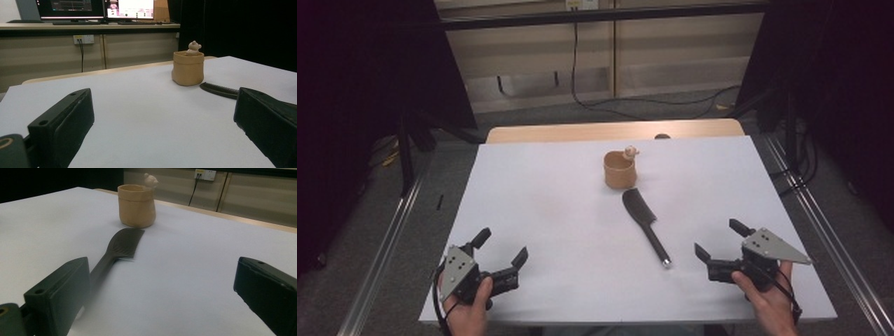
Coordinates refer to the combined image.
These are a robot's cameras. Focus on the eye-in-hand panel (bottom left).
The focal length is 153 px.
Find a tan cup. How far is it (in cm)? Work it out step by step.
Pixel: (136, 206)
Edge pixels: (118, 200), (153, 200)
Size in the image = 153 - 118 = 35 px
True size ≈ 7.4 cm
Distance from the camera = focal length × true size / size in the image = 153 × 7.4 / 35 = 32.3 cm
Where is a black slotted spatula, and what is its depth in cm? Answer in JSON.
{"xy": [116, 252], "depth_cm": 24.5}
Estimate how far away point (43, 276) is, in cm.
20.9
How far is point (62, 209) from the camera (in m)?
0.420
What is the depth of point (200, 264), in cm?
23.7
